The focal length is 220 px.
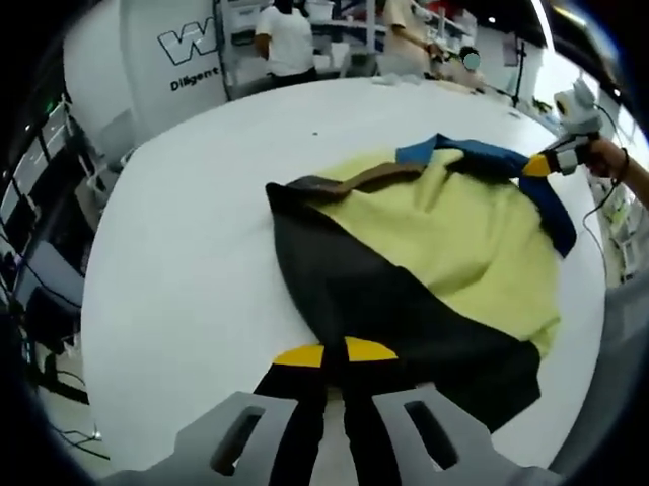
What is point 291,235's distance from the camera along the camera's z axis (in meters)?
0.18

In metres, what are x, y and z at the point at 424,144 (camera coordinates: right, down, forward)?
(0.139, -0.144, 0.269)

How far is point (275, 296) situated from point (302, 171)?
176 mm

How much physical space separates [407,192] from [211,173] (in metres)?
0.29

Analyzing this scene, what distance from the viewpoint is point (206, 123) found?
0.51 m

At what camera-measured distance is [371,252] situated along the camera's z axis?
155mm

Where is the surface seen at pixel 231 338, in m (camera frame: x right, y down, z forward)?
(-0.076, 0.075, 0.144)

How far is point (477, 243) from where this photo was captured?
16.6 centimetres

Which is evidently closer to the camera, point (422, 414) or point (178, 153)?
point (422, 414)

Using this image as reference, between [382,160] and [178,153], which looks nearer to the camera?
[382,160]

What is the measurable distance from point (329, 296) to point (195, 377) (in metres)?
0.13

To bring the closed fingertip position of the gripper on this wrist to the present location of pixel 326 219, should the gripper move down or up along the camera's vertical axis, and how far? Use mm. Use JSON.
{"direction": "up", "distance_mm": 70}

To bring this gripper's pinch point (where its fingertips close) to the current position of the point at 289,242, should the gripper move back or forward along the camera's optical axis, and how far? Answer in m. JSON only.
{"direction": "forward", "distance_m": 0.050}

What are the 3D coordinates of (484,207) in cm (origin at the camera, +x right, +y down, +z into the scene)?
(18.2, -4.2, 20.3)

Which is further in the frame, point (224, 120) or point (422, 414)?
point (224, 120)

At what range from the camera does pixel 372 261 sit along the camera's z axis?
0.484 ft

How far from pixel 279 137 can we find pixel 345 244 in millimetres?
294

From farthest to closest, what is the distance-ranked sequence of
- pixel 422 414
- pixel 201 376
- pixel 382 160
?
pixel 382 160 > pixel 201 376 > pixel 422 414

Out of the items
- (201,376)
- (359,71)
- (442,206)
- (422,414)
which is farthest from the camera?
(359,71)

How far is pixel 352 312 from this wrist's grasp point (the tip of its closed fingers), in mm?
19

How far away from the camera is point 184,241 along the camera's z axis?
0.21 m

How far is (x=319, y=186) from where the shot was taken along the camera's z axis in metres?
0.20

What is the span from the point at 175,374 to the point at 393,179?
28.5cm

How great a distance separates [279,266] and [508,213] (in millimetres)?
267

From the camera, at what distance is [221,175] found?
0.940ft

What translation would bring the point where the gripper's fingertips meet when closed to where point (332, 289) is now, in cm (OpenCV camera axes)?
(0.4, -2.1, 1.3)

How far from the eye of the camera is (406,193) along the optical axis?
0.680ft
